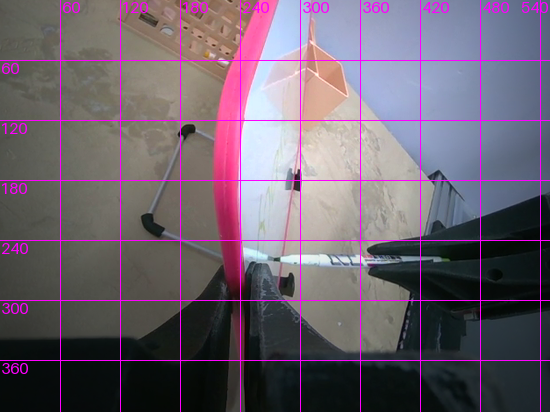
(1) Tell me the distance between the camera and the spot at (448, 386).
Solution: 3 centimetres
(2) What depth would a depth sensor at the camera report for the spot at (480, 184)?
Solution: 88 centimetres
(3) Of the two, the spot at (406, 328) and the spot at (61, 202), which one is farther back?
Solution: the spot at (406, 328)
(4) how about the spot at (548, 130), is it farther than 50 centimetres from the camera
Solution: yes
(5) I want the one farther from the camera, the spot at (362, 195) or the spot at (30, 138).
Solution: the spot at (362, 195)
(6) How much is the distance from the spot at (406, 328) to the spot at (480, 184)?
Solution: 51 centimetres
